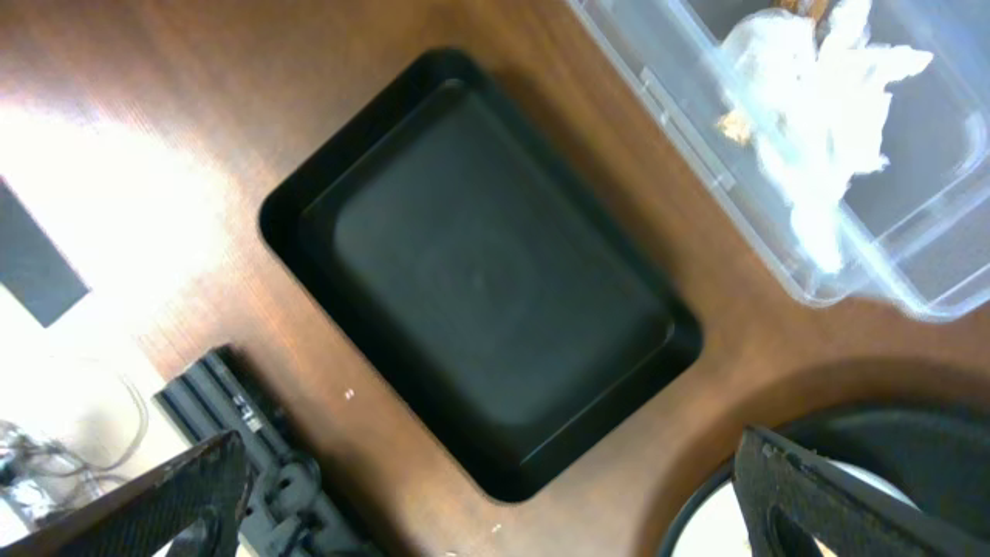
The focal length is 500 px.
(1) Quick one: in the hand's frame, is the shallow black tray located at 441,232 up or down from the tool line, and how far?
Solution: down: 60 millimeters
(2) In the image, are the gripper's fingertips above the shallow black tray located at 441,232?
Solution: no
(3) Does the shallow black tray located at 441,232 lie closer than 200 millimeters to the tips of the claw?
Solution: no
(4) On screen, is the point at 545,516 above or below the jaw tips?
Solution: below
